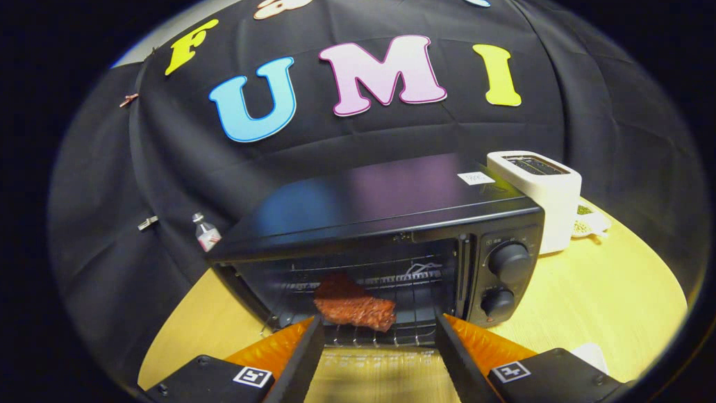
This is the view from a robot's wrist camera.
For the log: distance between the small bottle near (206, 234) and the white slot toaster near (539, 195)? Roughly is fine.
about 67 cm
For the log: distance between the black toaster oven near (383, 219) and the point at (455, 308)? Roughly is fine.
about 13 cm
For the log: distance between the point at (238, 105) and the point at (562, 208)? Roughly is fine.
about 89 cm
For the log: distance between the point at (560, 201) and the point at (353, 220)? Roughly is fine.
about 30 cm
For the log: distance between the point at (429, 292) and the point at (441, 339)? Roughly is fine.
about 18 cm
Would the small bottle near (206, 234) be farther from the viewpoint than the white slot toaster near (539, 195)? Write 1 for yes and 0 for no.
1
